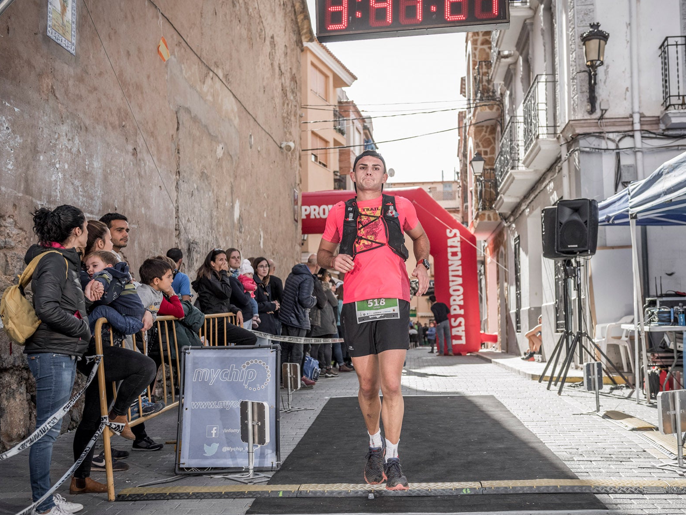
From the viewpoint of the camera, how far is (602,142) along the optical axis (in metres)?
12.1

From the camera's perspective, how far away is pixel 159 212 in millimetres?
10658

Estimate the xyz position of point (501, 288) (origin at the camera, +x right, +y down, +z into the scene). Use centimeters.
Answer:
(533, 105, 2523)

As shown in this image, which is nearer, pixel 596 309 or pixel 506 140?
pixel 596 309

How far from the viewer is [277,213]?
1936 cm

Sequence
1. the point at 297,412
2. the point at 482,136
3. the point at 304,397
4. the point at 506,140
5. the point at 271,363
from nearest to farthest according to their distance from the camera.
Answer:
1. the point at 271,363
2. the point at 297,412
3. the point at 304,397
4. the point at 506,140
5. the point at 482,136

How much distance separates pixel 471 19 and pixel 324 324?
252 inches

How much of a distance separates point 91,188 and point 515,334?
15205 millimetres

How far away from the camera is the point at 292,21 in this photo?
2285 centimetres

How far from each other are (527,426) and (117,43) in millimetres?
6501

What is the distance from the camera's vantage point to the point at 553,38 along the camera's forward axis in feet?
47.8

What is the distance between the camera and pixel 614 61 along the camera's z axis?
39.9ft

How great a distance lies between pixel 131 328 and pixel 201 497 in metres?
1.29

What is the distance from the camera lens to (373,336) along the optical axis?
4.74 meters

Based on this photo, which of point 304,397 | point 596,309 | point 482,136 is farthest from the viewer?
point 482,136

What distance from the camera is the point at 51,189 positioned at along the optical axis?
24.4 feet

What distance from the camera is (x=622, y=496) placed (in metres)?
4.43

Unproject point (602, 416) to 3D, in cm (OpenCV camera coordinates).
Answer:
(266, 163, 766)

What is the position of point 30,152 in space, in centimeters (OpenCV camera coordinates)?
(-287, -96, 707)

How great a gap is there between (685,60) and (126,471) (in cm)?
1069

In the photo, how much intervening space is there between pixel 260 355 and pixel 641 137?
8.93 m

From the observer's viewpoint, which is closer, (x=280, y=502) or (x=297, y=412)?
(x=280, y=502)

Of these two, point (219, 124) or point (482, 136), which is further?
point (482, 136)
